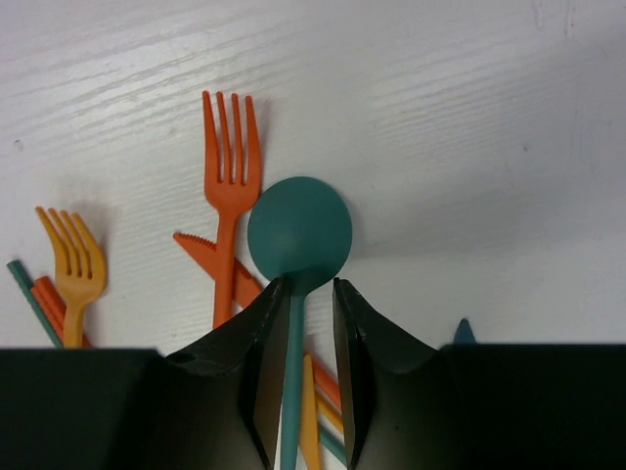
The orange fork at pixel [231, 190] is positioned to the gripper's left.
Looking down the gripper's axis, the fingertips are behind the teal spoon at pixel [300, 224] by 2.0 centimetres.
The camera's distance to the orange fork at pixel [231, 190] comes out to 15.5 centimetres.
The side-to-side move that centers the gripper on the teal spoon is 0.4 centimetres left.
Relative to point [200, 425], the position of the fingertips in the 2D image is higher.
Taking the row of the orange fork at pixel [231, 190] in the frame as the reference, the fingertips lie below it.
